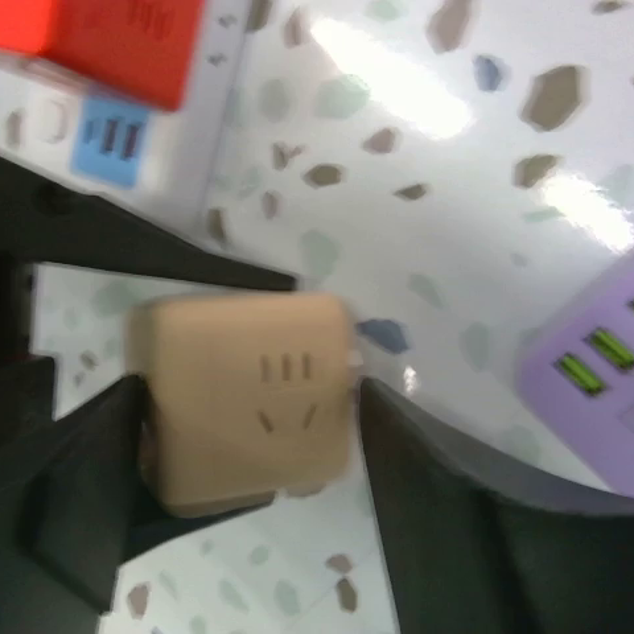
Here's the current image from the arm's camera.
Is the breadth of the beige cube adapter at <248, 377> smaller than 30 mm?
No.

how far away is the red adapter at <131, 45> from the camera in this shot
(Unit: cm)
14.8 cm.

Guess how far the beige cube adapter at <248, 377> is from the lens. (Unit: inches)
5.3 in.

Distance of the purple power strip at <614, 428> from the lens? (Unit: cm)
12.9 cm.

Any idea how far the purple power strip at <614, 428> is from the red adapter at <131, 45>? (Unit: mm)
166 mm.

